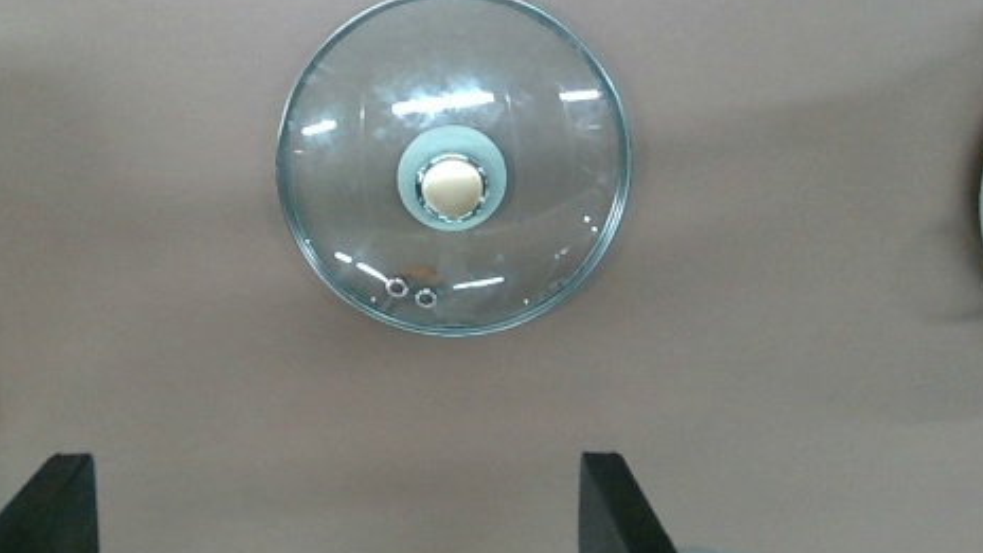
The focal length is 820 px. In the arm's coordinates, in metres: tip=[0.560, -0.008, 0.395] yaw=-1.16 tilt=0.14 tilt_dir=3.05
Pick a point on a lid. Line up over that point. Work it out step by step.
Lid: at (454, 143)
Where the gripper would land: (416, 132)
Gap right in the image: about 0.025 m
Gap up in the image: about -0.004 m
Image right, in the arm's axes = (cos(yaw), sin(yaw)) = (cos(-1.16), sin(-1.16)) = (0.399, -0.917)
Image up, in the arm's axes = (-sin(yaw), cos(yaw)) = (0.917, 0.399)
Move = gap right * image right + gap up * image up = 0.025 * (0.399, -0.917) + (-0.004) * (0.917, 0.399) = (0.006, -0.025) m
Goal = tip + move = (0.560, -0.008) + (0.006, -0.025) = (0.566, -0.033) m
Distance to move = sqrt(0.006^2 + (-0.025)^2) = 0.026 m
Lined up before the move (within 0.02 m)? 0.026 >= 0.02, so no
